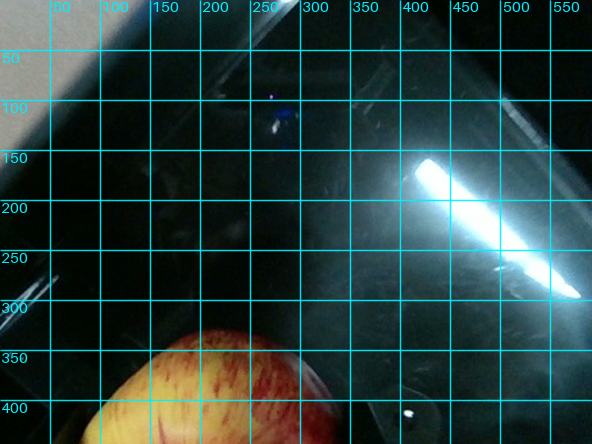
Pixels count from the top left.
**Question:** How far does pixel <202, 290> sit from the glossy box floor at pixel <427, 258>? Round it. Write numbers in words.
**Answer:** nine centimetres

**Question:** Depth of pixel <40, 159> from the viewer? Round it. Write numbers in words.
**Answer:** eighteen centimetres

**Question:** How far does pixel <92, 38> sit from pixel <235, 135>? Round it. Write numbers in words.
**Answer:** six centimetres

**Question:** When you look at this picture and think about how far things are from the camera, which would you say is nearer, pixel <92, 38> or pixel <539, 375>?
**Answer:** pixel <92, 38>

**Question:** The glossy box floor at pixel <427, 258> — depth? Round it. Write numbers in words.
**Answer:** twenty-one centimetres

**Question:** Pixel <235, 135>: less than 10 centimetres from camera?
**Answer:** nope

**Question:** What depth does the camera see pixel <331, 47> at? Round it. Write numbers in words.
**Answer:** twenty centimetres

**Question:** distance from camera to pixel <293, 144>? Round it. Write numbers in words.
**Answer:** twenty centimetres

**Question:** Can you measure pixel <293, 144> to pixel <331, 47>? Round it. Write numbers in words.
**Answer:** four centimetres

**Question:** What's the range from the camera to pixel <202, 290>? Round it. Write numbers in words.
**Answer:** twenty-two centimetres

